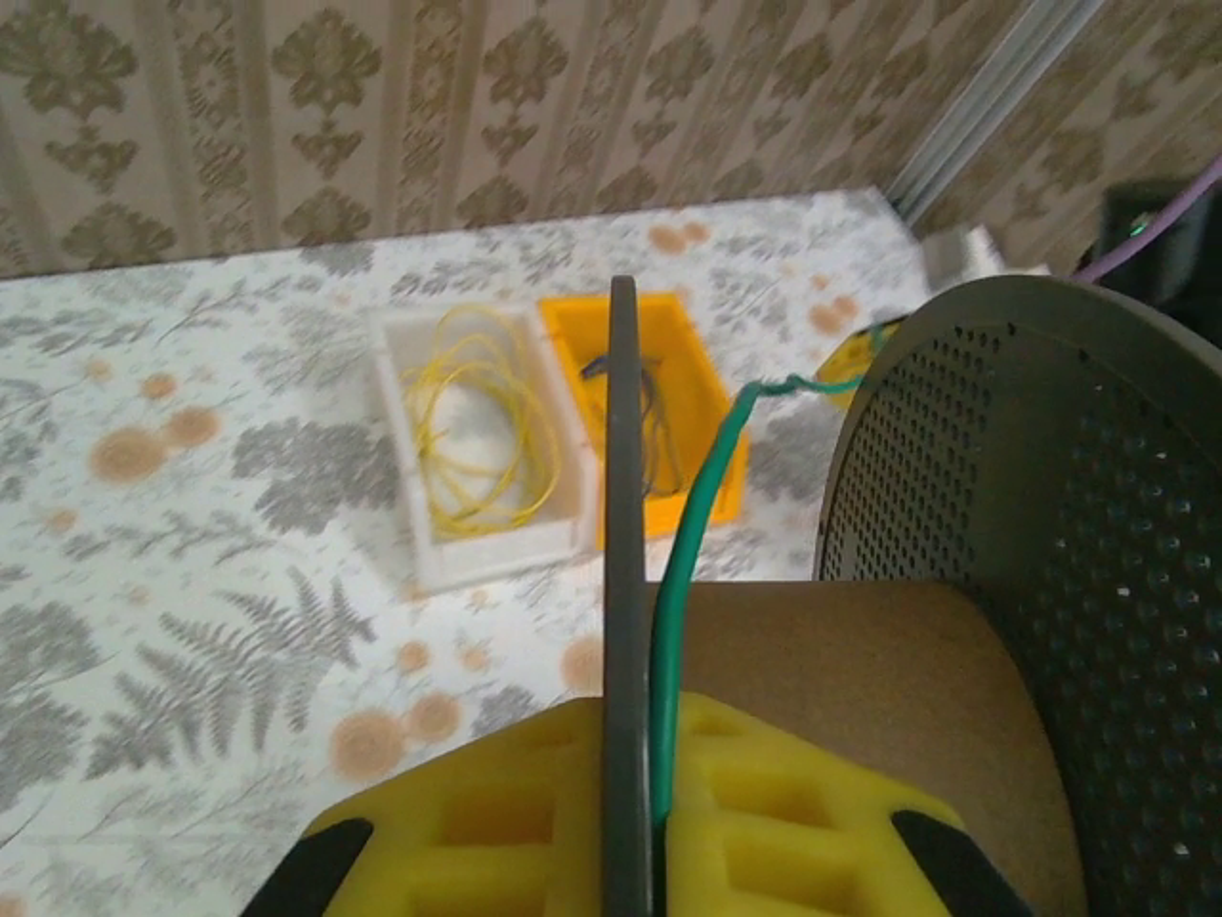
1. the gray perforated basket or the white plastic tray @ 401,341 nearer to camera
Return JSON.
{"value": "gray perforated basket"}
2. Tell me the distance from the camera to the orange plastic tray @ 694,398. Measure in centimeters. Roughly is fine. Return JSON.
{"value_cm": 58}
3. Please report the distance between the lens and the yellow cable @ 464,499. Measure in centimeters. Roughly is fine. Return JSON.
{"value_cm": 52}
